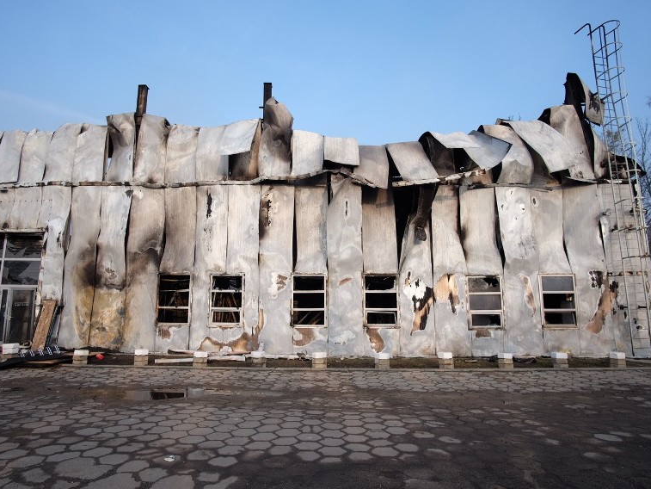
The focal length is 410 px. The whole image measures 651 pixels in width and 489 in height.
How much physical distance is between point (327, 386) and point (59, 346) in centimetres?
897

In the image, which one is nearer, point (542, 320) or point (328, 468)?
point (328, 468)

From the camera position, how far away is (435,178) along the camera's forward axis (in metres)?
11.6

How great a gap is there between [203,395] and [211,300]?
534cm

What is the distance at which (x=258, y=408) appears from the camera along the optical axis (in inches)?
246

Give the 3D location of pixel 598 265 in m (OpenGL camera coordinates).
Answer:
(8.13, -0.63, -12.35)

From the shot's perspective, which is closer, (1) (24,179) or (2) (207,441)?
(2) (207,441)

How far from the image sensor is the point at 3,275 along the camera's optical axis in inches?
522

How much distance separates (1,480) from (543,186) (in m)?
13.9

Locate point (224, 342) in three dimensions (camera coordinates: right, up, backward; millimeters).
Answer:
(-2922, -2832, -11939)

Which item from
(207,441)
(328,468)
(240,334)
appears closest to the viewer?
(328,468)

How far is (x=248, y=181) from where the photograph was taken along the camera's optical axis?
12701 millimetres

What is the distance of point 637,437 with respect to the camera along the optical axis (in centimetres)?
496

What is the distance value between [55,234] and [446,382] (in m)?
12.3

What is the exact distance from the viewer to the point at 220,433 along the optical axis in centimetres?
495

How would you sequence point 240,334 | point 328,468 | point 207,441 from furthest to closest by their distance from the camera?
point 240,334, point 207,441, point 328,468

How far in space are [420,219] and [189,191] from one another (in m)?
7.19

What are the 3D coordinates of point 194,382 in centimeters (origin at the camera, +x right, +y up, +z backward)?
(-265, -279, -832)

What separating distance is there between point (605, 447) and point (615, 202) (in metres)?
10.2

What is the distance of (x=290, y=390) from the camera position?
7.65 m

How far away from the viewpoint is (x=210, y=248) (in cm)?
1247

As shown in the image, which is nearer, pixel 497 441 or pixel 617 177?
pixel 497 441

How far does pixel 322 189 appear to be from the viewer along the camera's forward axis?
41.8 feet
